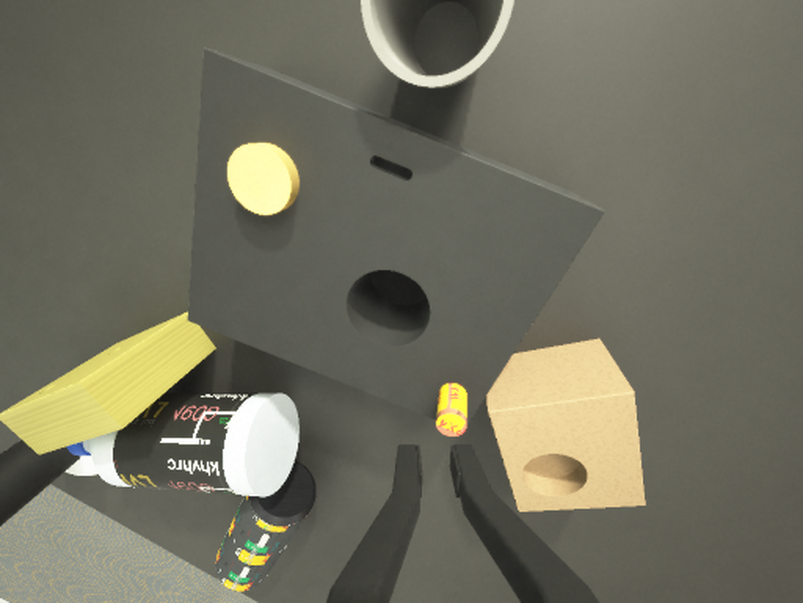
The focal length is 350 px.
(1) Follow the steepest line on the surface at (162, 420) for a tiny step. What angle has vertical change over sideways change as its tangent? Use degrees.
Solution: 69 degrees
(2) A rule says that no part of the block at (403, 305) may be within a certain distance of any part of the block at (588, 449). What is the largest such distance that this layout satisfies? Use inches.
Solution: 0.2 in
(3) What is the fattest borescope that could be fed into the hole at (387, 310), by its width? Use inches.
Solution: 1.6 in
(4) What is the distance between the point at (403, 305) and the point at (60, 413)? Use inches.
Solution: 7.9 in
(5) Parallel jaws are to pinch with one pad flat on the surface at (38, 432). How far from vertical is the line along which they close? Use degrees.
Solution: 0 degrees
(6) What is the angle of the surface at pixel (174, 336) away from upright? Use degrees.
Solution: 0 degrees
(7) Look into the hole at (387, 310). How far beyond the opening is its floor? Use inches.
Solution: 1.8 in
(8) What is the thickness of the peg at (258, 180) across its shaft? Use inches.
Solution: 1.1 in
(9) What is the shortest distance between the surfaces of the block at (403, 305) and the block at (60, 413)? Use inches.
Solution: 2.0 in
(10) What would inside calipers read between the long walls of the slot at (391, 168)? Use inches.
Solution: 0.2 in
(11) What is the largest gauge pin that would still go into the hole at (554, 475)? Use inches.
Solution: 1.4 in
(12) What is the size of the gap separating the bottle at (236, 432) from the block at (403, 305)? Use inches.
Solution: 2.3 in
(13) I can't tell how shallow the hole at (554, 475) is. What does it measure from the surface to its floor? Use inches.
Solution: 0.5 in
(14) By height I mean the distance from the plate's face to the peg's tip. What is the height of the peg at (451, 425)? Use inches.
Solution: 0.8 in
